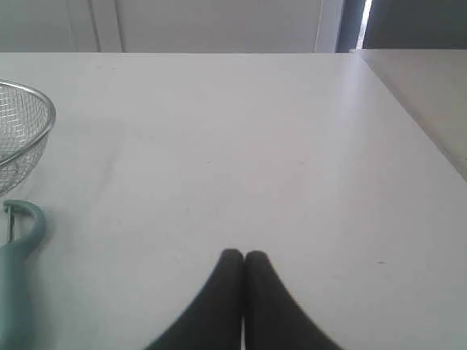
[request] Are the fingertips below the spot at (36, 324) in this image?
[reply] no
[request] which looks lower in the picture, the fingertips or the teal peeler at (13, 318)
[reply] the teal peeler at (13, 318)
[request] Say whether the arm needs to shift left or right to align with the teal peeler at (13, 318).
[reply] left
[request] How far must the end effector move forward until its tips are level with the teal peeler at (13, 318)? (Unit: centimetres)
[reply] 11.1 cm
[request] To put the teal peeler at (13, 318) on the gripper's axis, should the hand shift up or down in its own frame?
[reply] down
